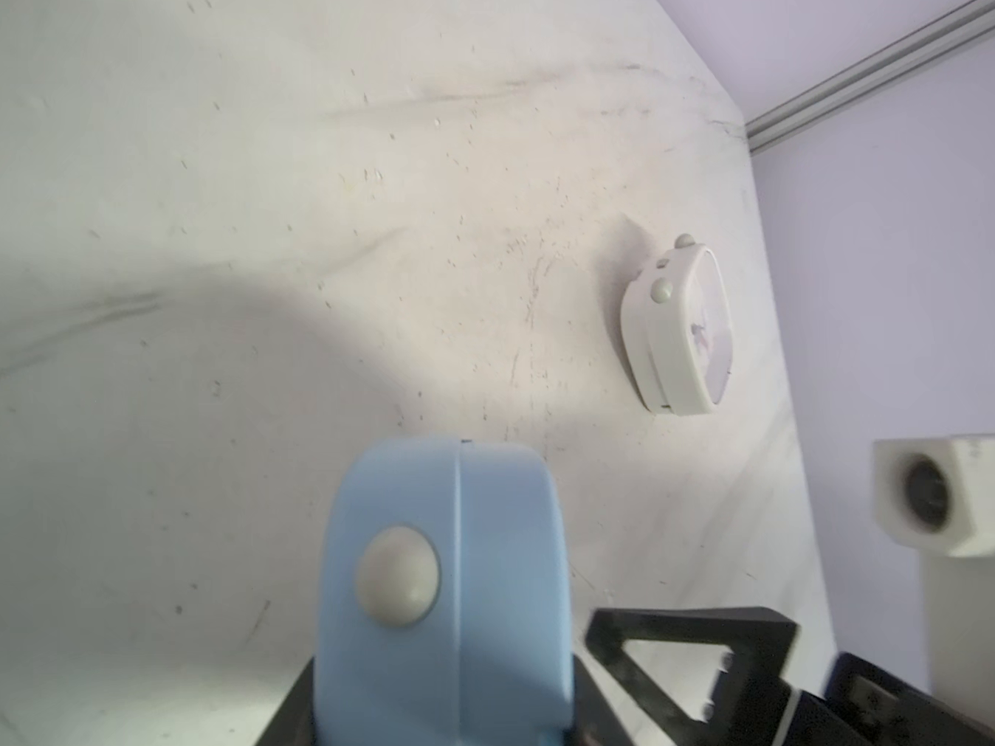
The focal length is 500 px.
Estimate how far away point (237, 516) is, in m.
0.150
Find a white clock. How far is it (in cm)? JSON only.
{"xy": [681, 335], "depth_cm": 28.5}
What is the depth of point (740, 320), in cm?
50.6
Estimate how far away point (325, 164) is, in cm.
19.2
